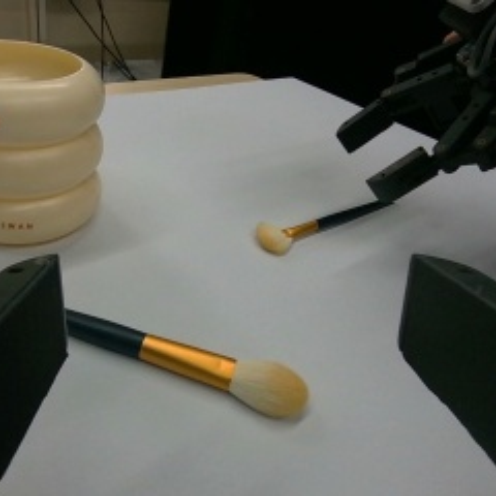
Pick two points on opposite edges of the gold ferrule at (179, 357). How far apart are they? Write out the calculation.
Real size ~ 4.4 cm
Edges: (144, 346), (232, 375)
Size in pixels = sqrt((232 - 144)**2 + (375 - 346)**2) = 93 px
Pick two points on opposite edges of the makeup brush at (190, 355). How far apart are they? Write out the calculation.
Real size ~ 11.3 cm
Edges: (88, 314), (306, 402)
Size in pixels = sqrt((306 - 88)**2 + (402 - 314)**2) = 235 px
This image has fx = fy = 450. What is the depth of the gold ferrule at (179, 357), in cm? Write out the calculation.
Depth = focal length * real size / size in pixels = 450 * 4.4 / 93 = 21.3 cm
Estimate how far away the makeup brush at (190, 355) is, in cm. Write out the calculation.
Depth = focal length * real size / size in pixels = 450 * 11.3 / 235 = 21.6 cm
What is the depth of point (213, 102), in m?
0.555
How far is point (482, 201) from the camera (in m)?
0.440
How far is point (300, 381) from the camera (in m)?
0.208
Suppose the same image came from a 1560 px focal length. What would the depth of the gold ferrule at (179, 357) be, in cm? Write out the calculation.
Depth = focal length * real size / size in pixels = 1560 * 4.4 / 93 = 73.8 cm
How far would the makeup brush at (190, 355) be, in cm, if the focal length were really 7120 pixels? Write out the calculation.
Depth = focal length * real size / size in pixels = 7120 * 11.3 / 235 = 342.4 cm
